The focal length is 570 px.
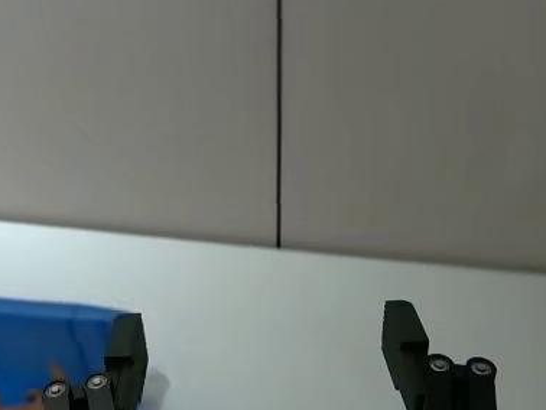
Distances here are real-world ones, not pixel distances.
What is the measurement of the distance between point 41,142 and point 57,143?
0.056 feet

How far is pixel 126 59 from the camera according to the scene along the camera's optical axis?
490 millimetres

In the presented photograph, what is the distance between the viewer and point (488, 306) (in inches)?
19.74

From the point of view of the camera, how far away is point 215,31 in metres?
0.46

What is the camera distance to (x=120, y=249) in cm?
56.7

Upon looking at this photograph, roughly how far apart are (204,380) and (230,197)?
0.18 metres

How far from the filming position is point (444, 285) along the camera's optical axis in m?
0.52

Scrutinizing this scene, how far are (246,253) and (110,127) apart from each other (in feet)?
0.59

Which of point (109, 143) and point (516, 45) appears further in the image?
point (109, 143)

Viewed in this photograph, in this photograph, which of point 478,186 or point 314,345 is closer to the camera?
point 314,345

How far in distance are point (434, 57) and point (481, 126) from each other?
7.2 cm

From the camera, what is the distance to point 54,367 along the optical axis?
420 mm

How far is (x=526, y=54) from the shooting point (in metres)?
0.43

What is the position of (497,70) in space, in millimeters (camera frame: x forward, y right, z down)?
(442, 173, -105)

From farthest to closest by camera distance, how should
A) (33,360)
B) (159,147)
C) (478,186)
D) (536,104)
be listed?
(159,147), (478,186), (536,104), (33,360)

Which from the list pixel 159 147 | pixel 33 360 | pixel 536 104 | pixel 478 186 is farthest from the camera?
pixel 159 147

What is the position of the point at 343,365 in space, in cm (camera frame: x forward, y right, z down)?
(45.1, 5.4, 12.5)

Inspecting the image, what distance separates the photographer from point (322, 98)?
48.0 centimetres

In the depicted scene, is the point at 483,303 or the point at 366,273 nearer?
the point at 483,303

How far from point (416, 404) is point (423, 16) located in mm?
348

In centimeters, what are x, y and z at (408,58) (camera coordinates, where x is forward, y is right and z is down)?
(44.9, 10.6, -11.6)

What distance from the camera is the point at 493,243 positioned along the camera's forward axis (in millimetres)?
531

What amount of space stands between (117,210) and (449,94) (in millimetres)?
341
